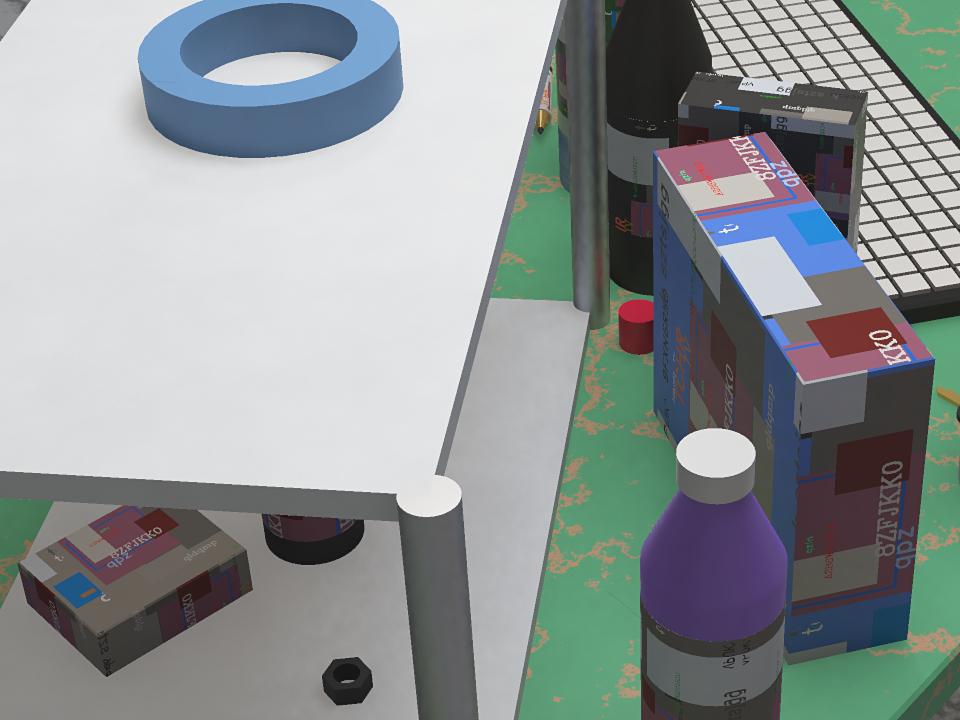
[INFO] farthest of the bottle at [712, 591] and the cap at [636, 326]: the cap
[INFO] shallower of point [469, 417] and the nut at [344, 673]: the nut at [344, 673]
[INFO] point [529, 26] range from camera: 0.904m
[INFO] closer to viewer point [932, 500] vs point [869, 81]: point [932, 500]
[INFO] farther from lens, point [656, 101] or the box at [134, 581]: point [656, 101]
[INFO] measured distance the bottle at [712, 591] to the nut at [344, 673]: 0.207m
[INFO] the box at [134, 581] distance from the cap at [636, 326]: 0.326m
[INFO] range to point [934, 145]: 1.244m
